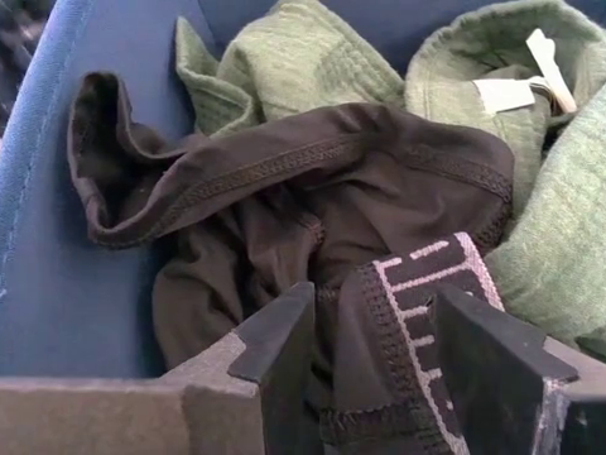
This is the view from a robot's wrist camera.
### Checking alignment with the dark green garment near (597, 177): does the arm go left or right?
Right

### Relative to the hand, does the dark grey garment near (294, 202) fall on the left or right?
Left

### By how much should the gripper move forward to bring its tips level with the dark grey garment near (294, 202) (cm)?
4.9 centimetres

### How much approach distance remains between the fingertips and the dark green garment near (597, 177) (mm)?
28 millimetres

